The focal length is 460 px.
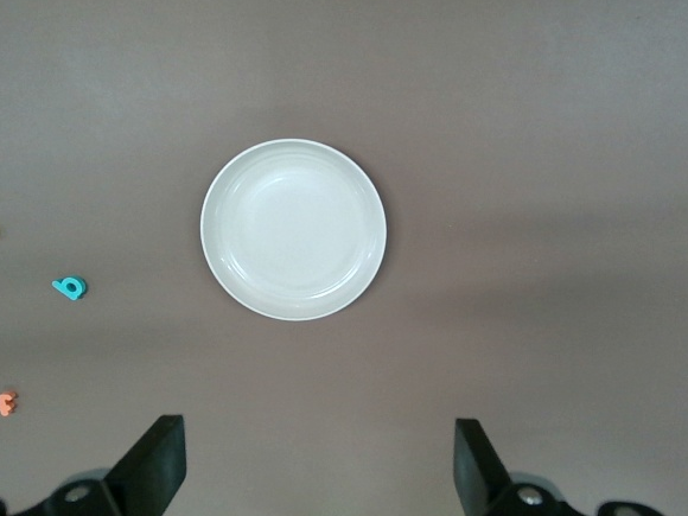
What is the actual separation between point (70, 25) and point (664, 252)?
2.250 feet

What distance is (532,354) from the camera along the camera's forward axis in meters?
0.550

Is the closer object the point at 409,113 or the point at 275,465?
the point at 409,113

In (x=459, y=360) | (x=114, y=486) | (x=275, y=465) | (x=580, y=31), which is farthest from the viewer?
(x=275, y=465)

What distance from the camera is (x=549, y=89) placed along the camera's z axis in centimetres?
47.4

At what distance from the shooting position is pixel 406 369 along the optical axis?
0.559 m

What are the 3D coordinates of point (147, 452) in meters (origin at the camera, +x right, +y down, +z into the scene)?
(-0.053, 0.053, 0.125)

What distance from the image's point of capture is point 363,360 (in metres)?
0.557

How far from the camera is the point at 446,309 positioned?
53.8 cm

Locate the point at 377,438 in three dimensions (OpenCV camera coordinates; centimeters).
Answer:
(4.4, 23.1, 58.4)

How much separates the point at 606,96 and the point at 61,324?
0.670 metres

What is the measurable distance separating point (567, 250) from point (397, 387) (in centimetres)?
25.7

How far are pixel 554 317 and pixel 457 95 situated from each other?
281 millimetres

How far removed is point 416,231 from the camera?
515mm

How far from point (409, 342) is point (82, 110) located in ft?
1.454

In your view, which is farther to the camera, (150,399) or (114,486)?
(150,399)

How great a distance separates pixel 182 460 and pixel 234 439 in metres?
0.478

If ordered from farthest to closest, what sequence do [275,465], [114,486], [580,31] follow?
[275,465]
[580,31]
[114,486]

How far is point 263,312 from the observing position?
1.709ft

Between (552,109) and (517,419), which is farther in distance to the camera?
(517,419)

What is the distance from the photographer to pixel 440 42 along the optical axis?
46.4 centimetres

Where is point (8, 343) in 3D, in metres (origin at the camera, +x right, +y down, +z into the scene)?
(-0.407, 0.104, 0.561)

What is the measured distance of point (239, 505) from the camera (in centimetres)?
61.6
